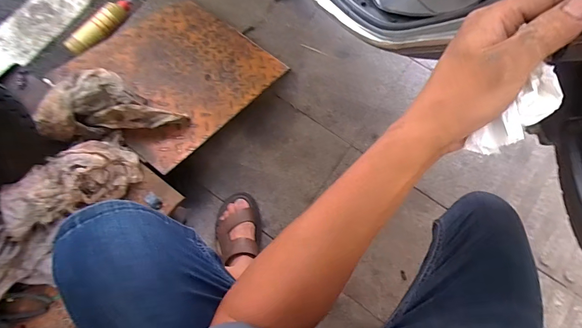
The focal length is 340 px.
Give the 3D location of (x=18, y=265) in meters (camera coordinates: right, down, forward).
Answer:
(-0.467, 0.174, 0.578)

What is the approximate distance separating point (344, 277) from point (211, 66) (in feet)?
2.24

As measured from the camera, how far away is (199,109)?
76.9cm

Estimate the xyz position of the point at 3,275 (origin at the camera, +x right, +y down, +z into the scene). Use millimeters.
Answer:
(-491, 189, 577)

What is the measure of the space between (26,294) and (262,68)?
0.68 metres

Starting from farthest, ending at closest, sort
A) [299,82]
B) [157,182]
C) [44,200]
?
1. [299,82]
2. [157,182]
3. [44,200]

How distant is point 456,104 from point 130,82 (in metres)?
0.73

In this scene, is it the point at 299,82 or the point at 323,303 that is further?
the point at 299,82

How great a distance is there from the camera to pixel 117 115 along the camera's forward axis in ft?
2.19

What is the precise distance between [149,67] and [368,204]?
708mm

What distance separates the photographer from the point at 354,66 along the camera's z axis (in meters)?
0.90

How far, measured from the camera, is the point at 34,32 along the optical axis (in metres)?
0.99

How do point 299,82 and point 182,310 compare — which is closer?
point 182,310

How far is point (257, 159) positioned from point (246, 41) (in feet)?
1.04

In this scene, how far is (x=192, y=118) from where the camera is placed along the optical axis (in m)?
0.75

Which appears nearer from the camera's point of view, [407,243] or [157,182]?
[157,182]

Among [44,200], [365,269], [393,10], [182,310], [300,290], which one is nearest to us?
[300,290]

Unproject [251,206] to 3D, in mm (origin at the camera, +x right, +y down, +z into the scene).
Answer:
(-92, 100, 790)

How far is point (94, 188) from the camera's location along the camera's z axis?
0.61 meters

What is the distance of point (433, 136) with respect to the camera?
0.24 metres

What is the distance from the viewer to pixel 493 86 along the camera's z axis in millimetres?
212

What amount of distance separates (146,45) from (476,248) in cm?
82.7

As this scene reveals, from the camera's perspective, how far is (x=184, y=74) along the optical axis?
2.660 ft
